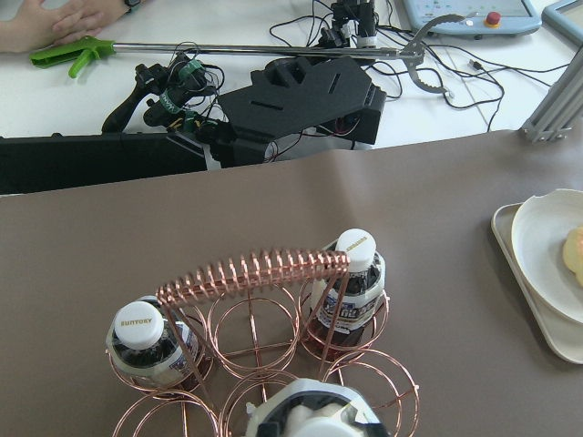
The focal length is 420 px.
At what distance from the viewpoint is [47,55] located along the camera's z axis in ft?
2.77

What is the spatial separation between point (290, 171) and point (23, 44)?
0.65m

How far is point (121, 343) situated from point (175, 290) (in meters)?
0.16

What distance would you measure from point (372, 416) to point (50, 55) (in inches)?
36.88

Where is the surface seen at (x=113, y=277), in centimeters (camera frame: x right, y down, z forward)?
(-22.2, 7.0, 52.6)

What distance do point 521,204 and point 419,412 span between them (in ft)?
1.07

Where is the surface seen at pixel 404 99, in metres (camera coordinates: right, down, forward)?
(0.225, -0.244, 0.853)

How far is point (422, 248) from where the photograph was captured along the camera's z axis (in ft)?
1.86

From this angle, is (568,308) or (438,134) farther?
(438,134)

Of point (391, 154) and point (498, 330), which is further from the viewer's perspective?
point (391, 154)

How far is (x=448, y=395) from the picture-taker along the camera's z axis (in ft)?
1.56

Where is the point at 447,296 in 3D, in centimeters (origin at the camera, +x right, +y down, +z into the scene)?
(19.6, 9.5, 53.3)

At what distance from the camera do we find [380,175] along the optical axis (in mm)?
623

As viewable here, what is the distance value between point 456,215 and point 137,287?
0.44 meters

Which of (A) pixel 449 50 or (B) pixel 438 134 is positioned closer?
(B) pixel 438 134

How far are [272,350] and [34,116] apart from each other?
2.105 ft

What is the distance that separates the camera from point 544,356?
19.74 inches

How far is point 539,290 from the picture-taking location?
1.685 ft

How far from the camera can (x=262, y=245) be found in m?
0.56

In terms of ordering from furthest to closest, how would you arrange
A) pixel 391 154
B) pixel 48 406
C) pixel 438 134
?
pixel 438 134 > pixel 391 154 > pixel 48 406

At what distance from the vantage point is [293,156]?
73.6 cm

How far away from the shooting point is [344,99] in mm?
657

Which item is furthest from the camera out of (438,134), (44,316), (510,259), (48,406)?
(438,134)
